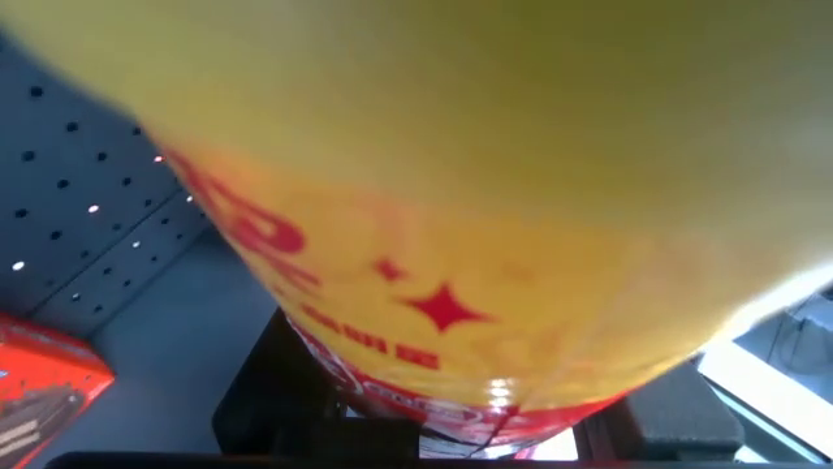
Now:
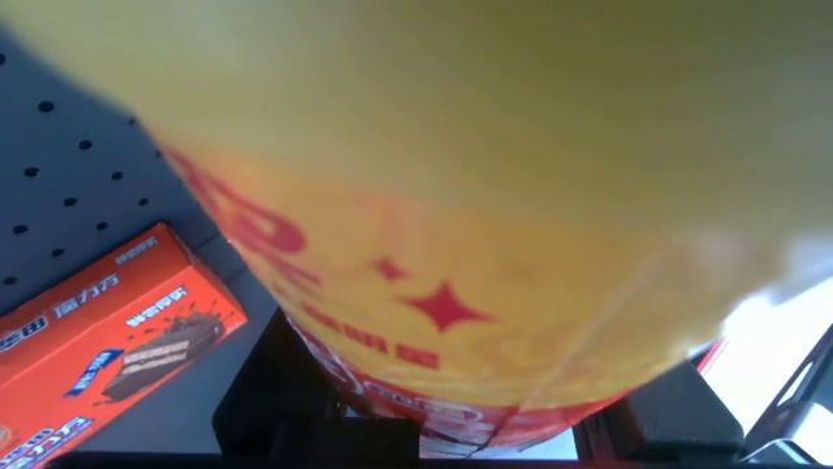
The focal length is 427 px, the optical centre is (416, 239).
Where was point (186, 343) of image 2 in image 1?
[34, 422]
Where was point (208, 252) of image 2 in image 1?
[50, 313]
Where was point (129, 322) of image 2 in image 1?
out of view
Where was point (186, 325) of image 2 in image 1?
[24, 405]
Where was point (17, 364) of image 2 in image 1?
out of view
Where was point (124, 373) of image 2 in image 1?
out of view
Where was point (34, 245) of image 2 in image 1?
out of view
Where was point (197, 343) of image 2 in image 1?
[50, 418]
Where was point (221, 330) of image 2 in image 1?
[82, 396]
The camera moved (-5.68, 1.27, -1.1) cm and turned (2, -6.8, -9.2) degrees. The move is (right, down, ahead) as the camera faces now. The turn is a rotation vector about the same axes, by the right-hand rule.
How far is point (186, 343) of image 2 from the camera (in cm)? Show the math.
In image 1: (34, 422)
Lens distortion: small
Without the rotation = (34, 422) rotated by (-2, 6.8, 9.2) degrees = (90, 367)
Shift in x = 90 − 186 = -96 px
Pixels from centre = 90 − 416 = -326 px
Depth = (focal length × move right − pixels from centre × move ahead) ÷ shift = (427 × (-5.68) − (-326) × (-1.1)) ÷ (-96) = (-2425.36 − 358.6) ÷ (-96) = -2783.96 ÷ (-96) = 29.0 cm
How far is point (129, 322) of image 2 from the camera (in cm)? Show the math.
In image 1: out of view, so can't triangulate
Estimated depth ≈ 23.1 cm
